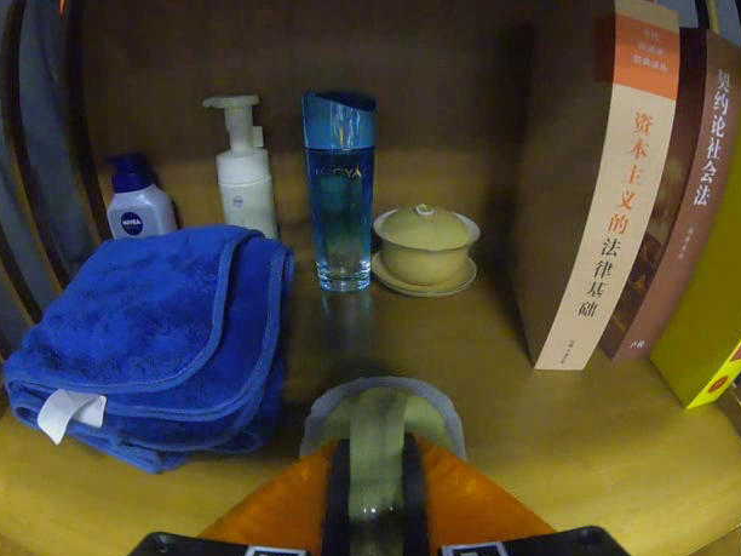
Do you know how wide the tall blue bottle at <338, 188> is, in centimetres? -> 5.0 centimetres
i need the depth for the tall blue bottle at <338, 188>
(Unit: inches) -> 11.6 inches
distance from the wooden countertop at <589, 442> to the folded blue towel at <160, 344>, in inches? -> 10.3 inches
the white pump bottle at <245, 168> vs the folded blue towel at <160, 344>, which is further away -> the white pump bottle
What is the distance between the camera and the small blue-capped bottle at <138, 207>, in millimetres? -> 315 millimetres
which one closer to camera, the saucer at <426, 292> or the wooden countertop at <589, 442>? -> the wooden countertop
